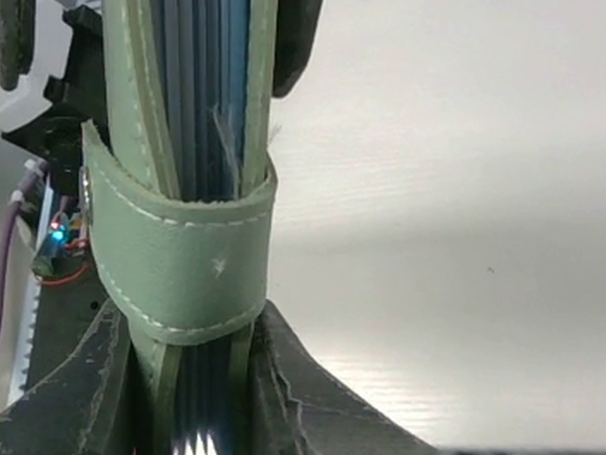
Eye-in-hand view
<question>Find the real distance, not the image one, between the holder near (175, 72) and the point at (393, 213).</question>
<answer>Approx. 381 millimetres.</answer>
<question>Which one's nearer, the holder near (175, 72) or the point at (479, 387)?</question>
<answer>The holder near (175, 72).</answer>
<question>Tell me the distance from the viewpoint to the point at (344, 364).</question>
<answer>Approx. 438 millimetres.</answer>
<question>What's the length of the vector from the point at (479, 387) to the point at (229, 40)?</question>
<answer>Approx. 351 millimetres.</answer>
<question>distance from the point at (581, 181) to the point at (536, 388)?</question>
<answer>Approx. 125 millimetres.</answer>
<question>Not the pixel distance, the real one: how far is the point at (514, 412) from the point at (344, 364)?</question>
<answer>Approx. 94 millimetres.</answer>
